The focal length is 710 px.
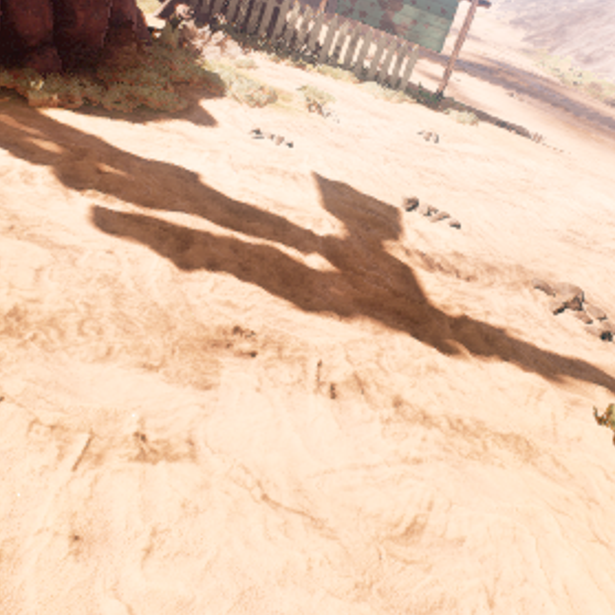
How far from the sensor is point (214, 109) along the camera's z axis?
8.03 m

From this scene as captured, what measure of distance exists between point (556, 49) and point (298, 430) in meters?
55.2

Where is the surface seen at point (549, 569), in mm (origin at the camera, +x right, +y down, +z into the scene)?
(1064, 1097, 3276)

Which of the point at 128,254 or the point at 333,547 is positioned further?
the point at 128,254

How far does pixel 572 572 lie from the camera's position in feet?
10.7

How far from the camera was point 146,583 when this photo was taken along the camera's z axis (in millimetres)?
2593

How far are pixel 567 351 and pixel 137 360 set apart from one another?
10.7 feet

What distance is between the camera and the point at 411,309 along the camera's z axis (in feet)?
16.5

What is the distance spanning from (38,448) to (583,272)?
573cm

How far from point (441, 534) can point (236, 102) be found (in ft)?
21.6

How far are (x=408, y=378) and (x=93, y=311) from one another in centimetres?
177

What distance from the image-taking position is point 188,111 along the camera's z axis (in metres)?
7.58

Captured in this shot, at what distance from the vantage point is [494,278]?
609 centimetres

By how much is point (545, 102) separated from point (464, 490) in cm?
2125

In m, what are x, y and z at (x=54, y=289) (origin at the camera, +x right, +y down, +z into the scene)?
(-1.31, -0.13, 3.86)

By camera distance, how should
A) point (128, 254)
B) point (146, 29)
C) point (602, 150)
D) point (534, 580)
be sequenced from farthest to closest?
point (602, 150)
point (146, 29)
point (128, 254)
point (534, 580)

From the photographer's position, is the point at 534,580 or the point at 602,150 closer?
the point at 534,580

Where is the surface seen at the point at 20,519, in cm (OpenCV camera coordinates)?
(-96, 68, 268)

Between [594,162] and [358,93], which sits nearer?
[358,93]

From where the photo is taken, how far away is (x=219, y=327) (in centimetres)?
407

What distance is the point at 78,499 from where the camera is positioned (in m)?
2.80

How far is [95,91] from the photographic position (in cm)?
695

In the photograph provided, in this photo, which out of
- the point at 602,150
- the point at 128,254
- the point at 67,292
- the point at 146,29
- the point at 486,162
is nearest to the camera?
the point at 67,292
